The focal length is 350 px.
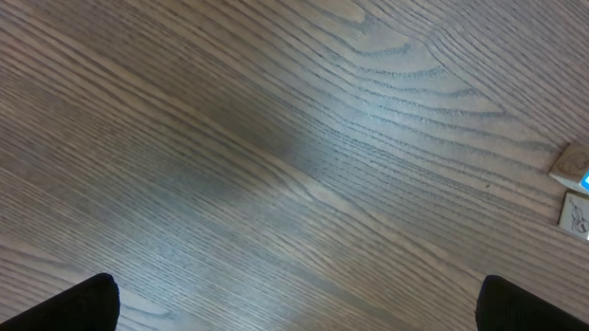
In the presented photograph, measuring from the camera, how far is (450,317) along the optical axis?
308mm

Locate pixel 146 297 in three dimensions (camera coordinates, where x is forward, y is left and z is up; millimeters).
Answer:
(284, 124, -111)

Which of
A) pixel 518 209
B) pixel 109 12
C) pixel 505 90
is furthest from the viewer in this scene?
pixel 518 209

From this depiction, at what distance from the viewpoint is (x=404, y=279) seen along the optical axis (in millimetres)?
295

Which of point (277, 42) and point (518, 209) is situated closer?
point (277, 42)

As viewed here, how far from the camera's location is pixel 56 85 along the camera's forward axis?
24.2 cm

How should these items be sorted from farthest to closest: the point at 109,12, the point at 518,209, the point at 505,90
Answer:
1. the point at 518,209
2. the point at 505,90
3. the point at 109,12

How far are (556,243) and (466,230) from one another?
0.281ft

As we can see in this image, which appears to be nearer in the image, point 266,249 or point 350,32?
point 350,32

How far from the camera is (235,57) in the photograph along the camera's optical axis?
245 mm

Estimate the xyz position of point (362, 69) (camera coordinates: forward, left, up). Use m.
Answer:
(0.253, -0.050, 0.070)

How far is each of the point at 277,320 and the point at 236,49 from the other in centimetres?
22.6

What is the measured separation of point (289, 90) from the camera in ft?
0.83

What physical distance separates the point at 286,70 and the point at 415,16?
0.328 feet

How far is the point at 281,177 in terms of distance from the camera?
0.27 meters

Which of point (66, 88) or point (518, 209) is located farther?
point (518, 209)

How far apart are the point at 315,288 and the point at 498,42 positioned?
9.43 inches

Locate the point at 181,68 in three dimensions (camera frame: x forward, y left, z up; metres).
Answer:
(0.245, 0.080, 0.069)

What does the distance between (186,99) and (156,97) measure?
0.86 inches

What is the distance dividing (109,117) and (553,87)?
33.6 centimetres

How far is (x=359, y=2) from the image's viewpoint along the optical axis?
24.3 centimetres

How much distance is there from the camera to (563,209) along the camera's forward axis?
0.29 m

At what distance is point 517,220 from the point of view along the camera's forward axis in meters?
0.29
